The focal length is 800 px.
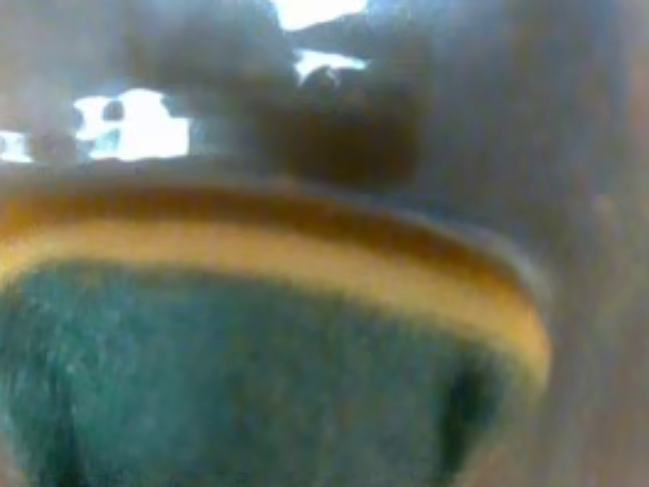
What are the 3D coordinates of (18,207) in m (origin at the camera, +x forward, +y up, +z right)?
(0.088, 0.004, -0.035)

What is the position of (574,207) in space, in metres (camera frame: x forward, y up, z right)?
(0.095, 0.004, 0.027)

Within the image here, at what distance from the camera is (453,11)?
90mm

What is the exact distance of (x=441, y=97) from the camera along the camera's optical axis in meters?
0.091

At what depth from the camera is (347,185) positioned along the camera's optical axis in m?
0.091

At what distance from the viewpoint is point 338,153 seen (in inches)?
3.58

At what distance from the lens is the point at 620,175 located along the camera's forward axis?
95mm

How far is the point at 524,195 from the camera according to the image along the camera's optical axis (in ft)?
0.307

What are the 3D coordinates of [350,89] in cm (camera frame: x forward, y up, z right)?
(9.0, 1.7, 0.2)

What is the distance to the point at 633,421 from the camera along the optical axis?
100mm

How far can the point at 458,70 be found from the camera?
9.1cm

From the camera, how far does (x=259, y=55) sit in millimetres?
89

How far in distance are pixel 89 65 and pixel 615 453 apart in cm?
7.7
